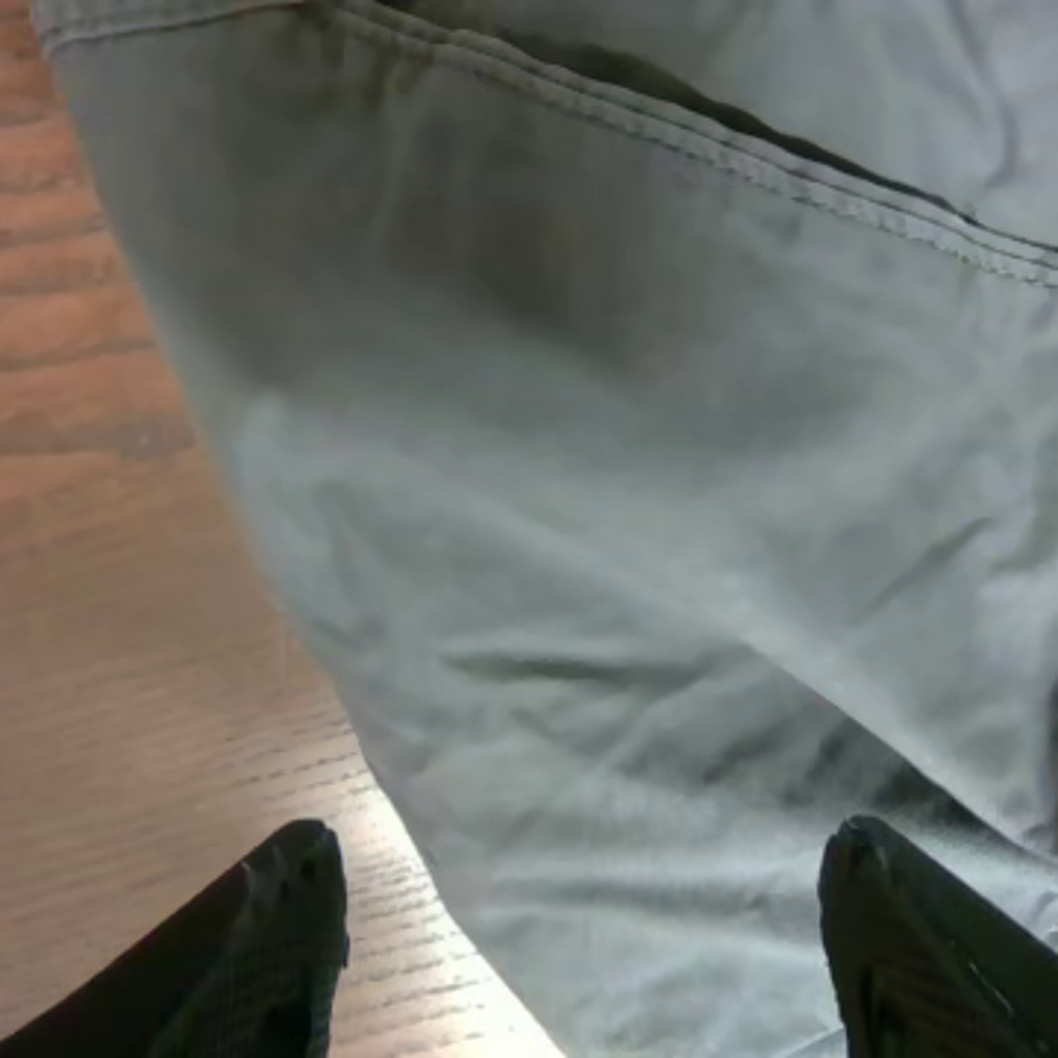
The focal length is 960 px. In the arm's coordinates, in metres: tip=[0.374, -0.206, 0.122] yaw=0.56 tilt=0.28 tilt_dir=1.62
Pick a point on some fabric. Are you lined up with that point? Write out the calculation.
Fabric: pixel (653, 357)
Where the gripper would land: (517, 612)
Error right in the picture ≈ 0.025 m
Error up in the picture ≈ 0.048 m
Picture right, in the arm's axes = (cos(yaw), sin(yaw)) = (cos(0.56), sin(0.56)) = (0.847, 0.531)
Picture up, in the arm's axes = (-sin(yaw), cos(yaw)) = (-0.531, 0.847)
Move = error right * picture right + error up * picture up = 0.025 * (0.847, 0.531) + 0.048 * (-0.531, 0.847) = (-0.004, 0.054) m
Goal = tip + move = (0.374, -0.206) + (-0.004, 0.054) = (0.370, -0.152) m
Length of the move = sqrt((-0.004)^2 + 0.054^2) = 0.054 m
Lined up (within 0.02 m)? 0.054 >= 0.02, so no
